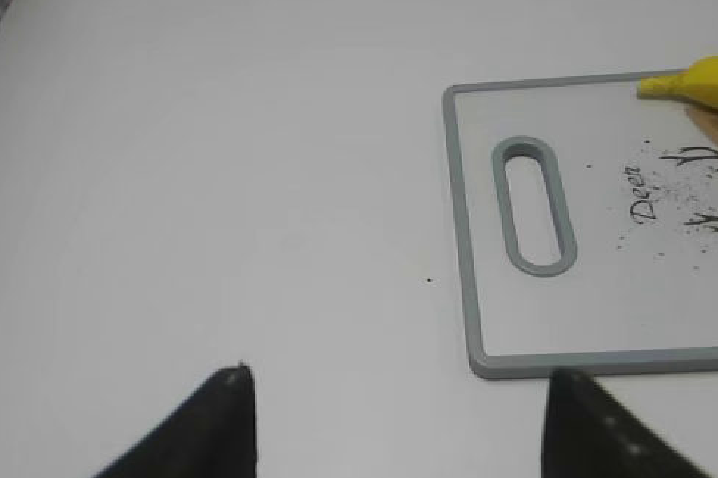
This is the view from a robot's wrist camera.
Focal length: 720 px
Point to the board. (620, 328)
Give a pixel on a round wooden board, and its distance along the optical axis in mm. This image doesn't seem to have a round wooden board in it.
